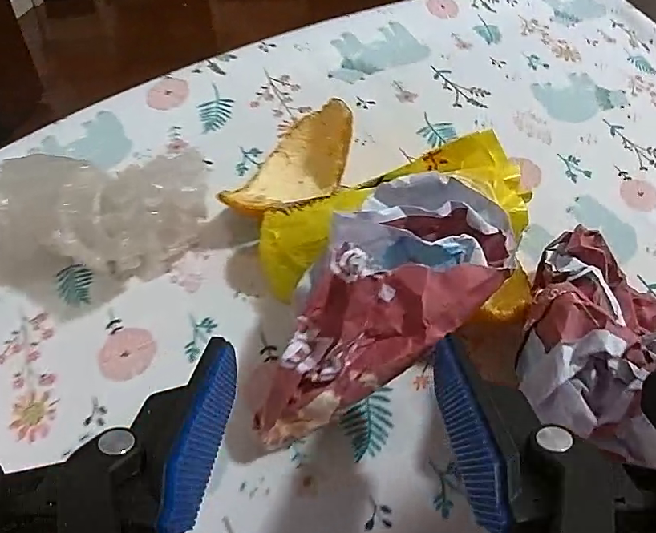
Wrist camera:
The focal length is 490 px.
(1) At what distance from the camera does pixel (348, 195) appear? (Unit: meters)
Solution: 0.169 m.
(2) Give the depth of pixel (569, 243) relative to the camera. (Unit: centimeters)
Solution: 15.0 cm.
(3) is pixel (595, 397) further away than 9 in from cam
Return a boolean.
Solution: False
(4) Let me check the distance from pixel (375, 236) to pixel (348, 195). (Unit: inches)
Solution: 1.2 in.
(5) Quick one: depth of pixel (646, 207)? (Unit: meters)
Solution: 0.194 m.
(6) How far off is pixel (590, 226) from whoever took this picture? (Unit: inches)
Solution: 7.5 in.
